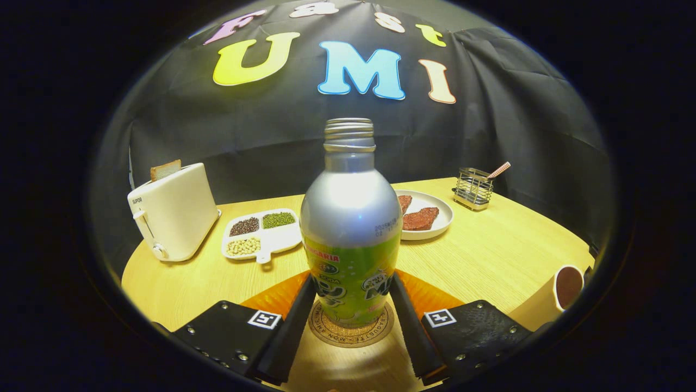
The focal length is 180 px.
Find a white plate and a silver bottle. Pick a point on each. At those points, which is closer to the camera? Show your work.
White plate: at (424, 200), depth ≈ 40.8 cm
Silver bottle: at (351, 210), depth ≈ 8.2 cm
Depths: 8.2 < 40.8
Closer: silver bottle
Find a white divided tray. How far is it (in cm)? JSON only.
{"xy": [281, 237], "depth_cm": 27.3}
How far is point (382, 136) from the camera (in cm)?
61.6
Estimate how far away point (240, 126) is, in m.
0.41
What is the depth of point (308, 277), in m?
0.13
